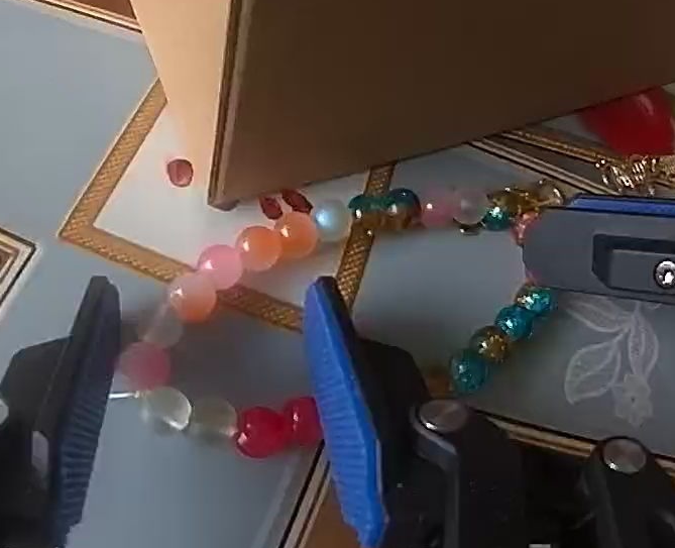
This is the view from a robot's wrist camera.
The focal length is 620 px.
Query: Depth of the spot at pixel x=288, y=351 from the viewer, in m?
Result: 0.132 metres or so.
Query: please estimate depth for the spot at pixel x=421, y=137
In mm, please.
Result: 153 millimetres.
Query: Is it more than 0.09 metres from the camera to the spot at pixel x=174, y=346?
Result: yes
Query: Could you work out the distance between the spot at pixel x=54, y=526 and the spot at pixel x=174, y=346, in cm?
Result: I'd say 6.4 centimetres.
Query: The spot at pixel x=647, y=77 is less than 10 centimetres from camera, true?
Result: no
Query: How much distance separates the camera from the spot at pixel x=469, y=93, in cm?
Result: Estimated at 14.3 centimetres.
